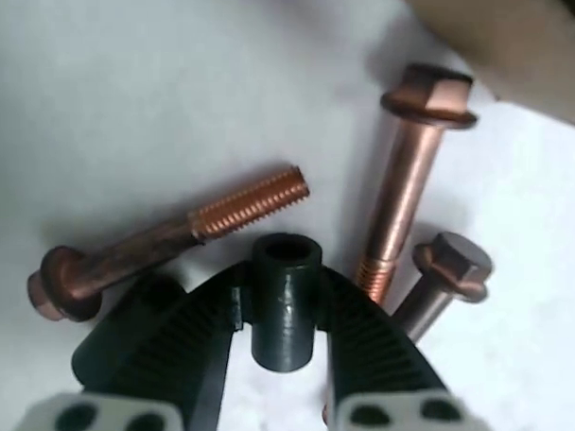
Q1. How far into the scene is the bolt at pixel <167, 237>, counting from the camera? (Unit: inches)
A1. 4.2

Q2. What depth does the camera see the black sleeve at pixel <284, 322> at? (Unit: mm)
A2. 113

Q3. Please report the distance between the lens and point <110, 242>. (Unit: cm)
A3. 11.5

